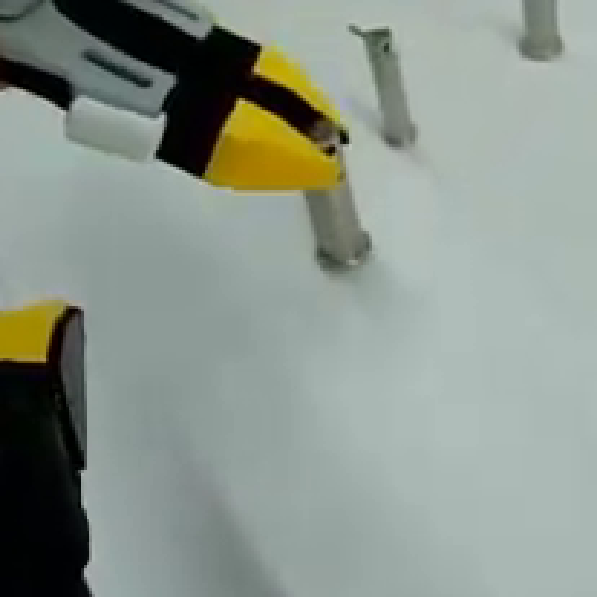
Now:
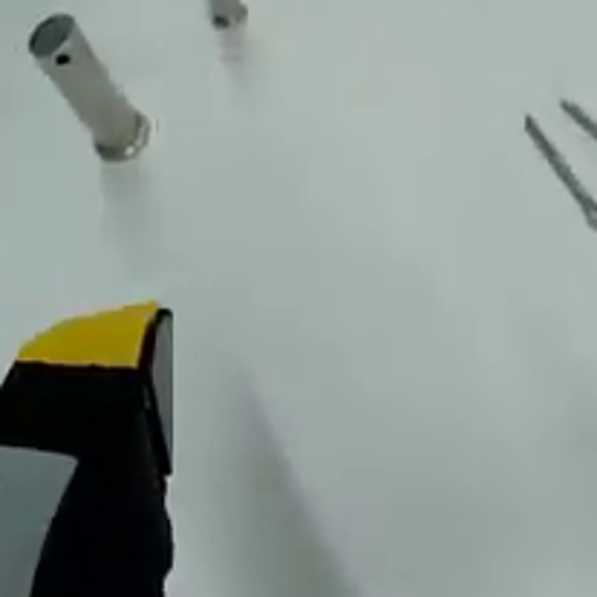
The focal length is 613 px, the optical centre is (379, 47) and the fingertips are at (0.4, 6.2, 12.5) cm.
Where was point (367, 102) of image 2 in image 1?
[555, 166]
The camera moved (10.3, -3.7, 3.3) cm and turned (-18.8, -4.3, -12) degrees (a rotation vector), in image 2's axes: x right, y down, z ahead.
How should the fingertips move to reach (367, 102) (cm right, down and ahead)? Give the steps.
Same point in image 1: (555, 166)
Lens distortion: small
With the camera's turn undone = (555, 166) rotated by (18.8, 4.3, 12) degrees = (594, 4)
Shift in x = 594 - 367 = 227 px
Pixels from centre = 594 - 379 = 215 px
Depth = (focal length * move right - pixels from centre * move ahead) / shift = (613 * 10.3 - 215 * 3.3) / 227 = (6313.9 - 709.5) / 227 = 5604.4 / 227 = 24.7 cm
Right of the camera = (x - centre x) * depth / focal length = (367 - 379) * 24.7 / 613 = -0.5 cm
Down from the camera = (y - centre y) * depth / focal length = (102 - 47) * 24.7 / 613 = 2.2 cm
Offset = (right, down, depth) - fingertips = (-0.5, 2.2, 24.7) - (0.4, 6.2, 12.5) = (-0.9, -4.0, 12.2) cm
Between the fingers? no
